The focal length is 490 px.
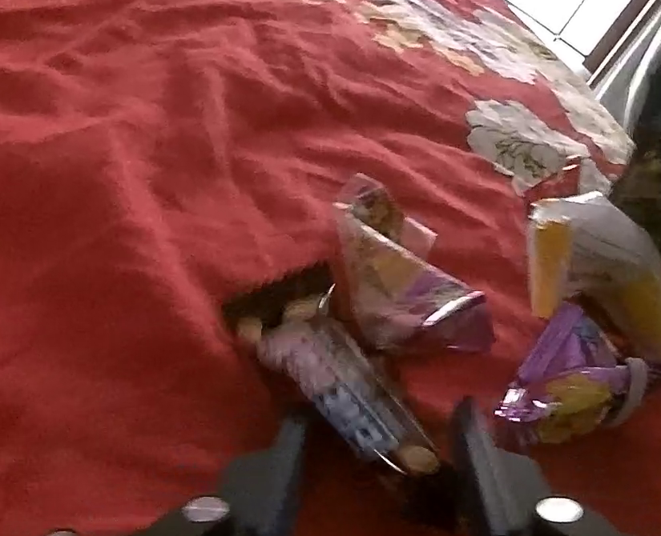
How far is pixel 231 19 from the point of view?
23.2cm

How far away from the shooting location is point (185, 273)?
0.132 m

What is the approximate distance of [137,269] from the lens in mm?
124

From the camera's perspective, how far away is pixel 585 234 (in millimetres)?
158

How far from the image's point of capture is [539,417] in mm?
129

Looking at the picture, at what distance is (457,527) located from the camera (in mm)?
109

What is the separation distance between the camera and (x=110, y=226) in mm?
127

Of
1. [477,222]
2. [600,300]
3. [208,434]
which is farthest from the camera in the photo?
[477,222]

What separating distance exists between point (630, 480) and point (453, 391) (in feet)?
0.265

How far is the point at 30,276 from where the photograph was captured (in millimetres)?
111

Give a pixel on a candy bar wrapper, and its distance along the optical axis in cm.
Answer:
(333, 378), 11.5 cm

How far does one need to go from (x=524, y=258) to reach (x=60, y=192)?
0.583 feet

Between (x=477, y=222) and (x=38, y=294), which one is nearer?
(x=38, y=294)

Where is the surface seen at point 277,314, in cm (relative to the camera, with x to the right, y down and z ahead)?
(-1.4, 1.2, 12.8)

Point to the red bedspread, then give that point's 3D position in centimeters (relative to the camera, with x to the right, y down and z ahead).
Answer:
(57,178), at (-8.1, -2.8, 12.9)

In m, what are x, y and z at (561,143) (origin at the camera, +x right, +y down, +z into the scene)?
(0.150, -0.085, 0.294)

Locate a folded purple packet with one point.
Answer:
[401, 282]

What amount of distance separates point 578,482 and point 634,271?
0.084m

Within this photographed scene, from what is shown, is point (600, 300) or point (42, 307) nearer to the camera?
point (42, 307)

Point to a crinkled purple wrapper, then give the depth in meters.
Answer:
(570, 386), 0.132 meters

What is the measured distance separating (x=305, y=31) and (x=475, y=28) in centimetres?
25.9
